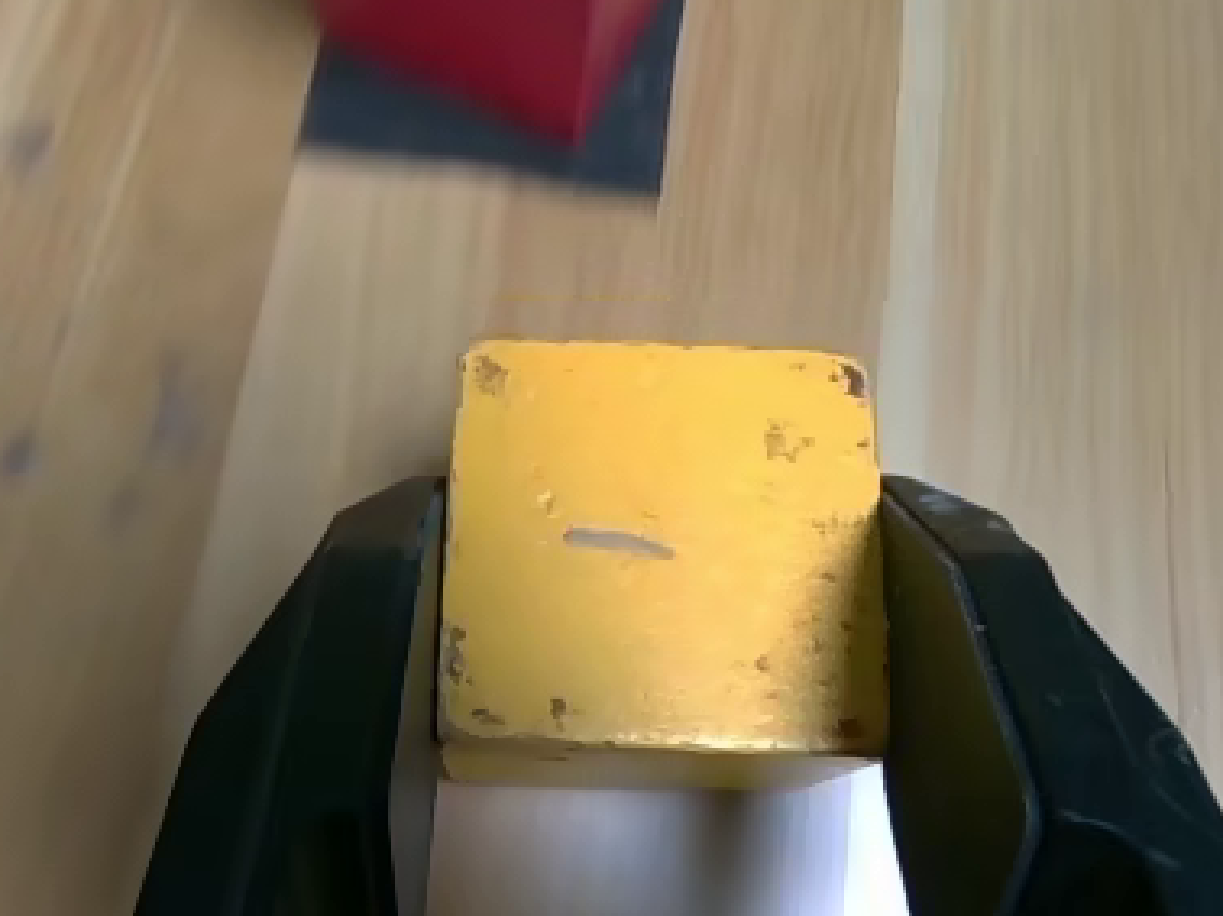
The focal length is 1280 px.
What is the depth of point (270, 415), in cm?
15.8
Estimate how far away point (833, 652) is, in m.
0.113
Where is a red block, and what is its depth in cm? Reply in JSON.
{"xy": [490, 11], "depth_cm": 15.1}
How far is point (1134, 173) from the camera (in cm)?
17.7
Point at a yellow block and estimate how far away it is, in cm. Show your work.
Location: (661, 555)
Opposite edges: (448, 560), (879, 571)
Apparent size = sqrt((879 - 448)^2 + (571 - 560)^2) = 431 px
Actual size ≈ 3.9 cm
Depth = focal length * actual size / apparent size = 1280 * 3.9 / 431 = 11.6 cm
